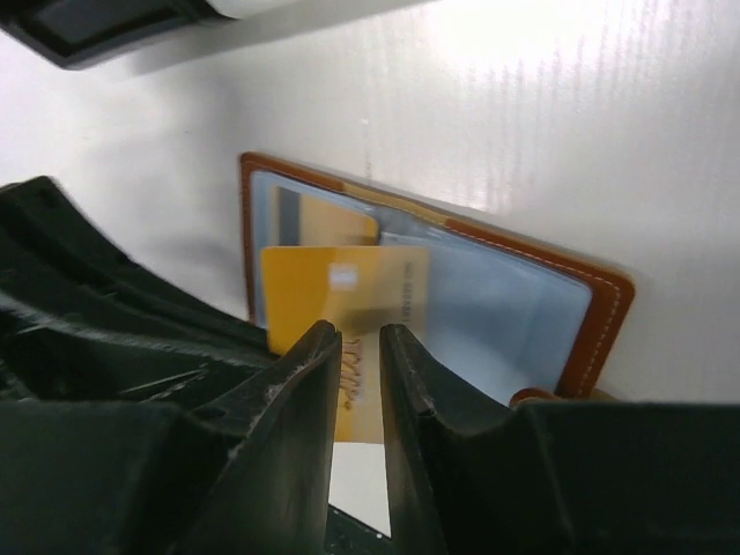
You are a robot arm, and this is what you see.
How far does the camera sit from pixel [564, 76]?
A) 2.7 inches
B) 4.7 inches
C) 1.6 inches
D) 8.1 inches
B)
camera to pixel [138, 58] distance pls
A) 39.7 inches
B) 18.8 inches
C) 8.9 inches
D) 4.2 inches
C)
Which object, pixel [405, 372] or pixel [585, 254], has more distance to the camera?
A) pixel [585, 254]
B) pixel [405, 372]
A)
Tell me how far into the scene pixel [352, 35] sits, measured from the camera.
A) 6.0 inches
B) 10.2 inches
A)
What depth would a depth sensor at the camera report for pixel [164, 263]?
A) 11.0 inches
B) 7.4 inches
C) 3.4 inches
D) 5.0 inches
A)
